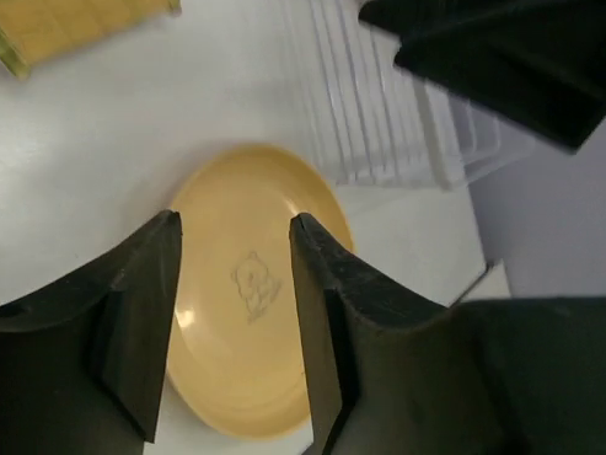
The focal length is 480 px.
1. What's the distance from the claw tips to the beige plate @ (234, 359)? Roughly is fine. Tell me briefly.
Close to 0.22 m.
